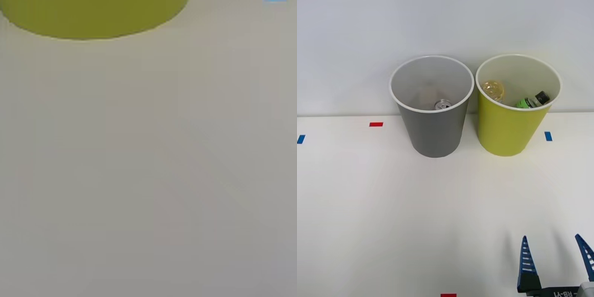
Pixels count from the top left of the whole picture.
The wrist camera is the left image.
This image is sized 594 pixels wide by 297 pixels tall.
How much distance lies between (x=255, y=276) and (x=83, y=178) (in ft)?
0.321

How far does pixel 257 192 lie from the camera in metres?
0.305

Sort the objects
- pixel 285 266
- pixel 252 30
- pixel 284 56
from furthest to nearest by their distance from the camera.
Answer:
pixel 252 30 > pixel 284 56 > pixel 285 266

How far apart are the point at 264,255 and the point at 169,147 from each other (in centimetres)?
8.2

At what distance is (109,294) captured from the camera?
10.26 inches

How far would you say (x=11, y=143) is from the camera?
1.092 ft

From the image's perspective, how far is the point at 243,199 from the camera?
0.301m

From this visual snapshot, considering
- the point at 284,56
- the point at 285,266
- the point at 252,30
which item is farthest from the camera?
the point at 252,30

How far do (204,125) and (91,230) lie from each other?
0.097 m

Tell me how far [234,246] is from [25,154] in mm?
122

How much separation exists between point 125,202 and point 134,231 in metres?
0.019

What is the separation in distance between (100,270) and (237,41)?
21.1cm

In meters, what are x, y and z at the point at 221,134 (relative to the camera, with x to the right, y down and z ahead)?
(0.040, -0.008, 0.338)

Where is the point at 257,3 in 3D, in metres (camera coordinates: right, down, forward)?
(0.087, -0.114, 0.462)

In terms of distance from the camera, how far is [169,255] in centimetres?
27.5

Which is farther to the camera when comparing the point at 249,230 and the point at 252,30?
the point at 252,30

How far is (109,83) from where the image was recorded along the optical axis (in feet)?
1.236

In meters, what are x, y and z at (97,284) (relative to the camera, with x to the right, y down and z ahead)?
(-0.022, 0.056, 0.264)

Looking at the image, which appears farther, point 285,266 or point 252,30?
point 252,30

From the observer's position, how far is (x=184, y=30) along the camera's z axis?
43.0 centimetres

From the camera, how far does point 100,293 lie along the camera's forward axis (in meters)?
0.260

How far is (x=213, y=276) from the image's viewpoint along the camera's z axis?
267mm
